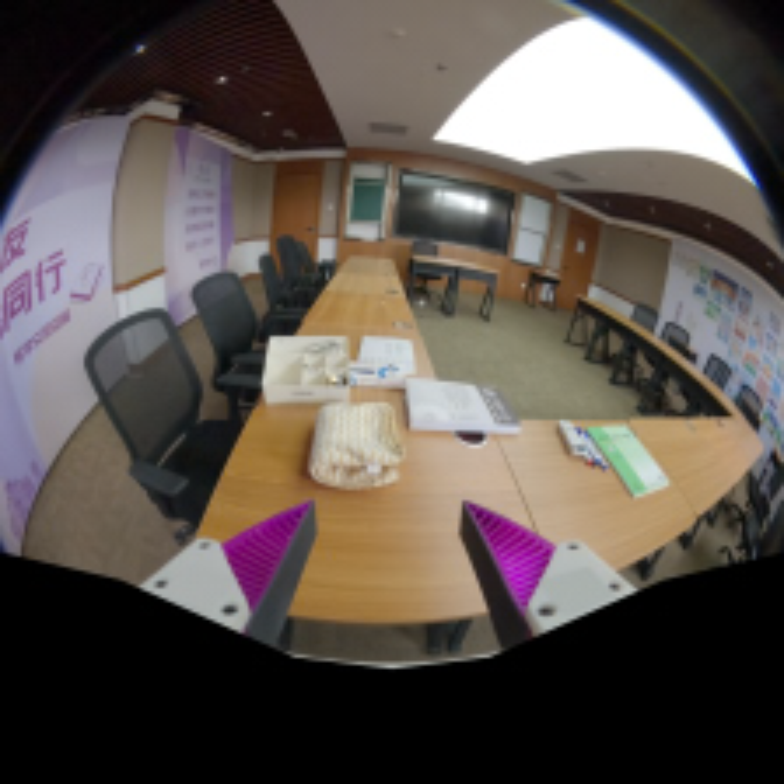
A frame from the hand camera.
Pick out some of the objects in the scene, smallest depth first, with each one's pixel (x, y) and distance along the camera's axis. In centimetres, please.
1. pack of markers: [579, 442]; 67.7 cm
2. green and white book: [621, 446]; 69.9 cm
3. white thick book: [432, 404]; 75.7 cm
4. black mesh office chair: [141, 372]; 75.8 cm
5. white box: [299, 369]; 78.7 cm
6. black mesh office chair: [222, 302]; 132.7 cm
7. black mesh office chair: [285, 313]; 193.0 cm
8. black mesh office chair: [288, 253]; 243.1 cm
9. black mesh office chair: [320, 271]; 270.7 cm
10. black mesh office chair: [624, 358]; 294.2 cm
11. brown wooden door: [299, 183]; 445.1 cm
12. black mesh office chair: [421, 246]; 468.0 cm
13. large black television screen: [439, 208]; 487.6 cm
14. brown wooden door: [579, 250]; 545.4 cm

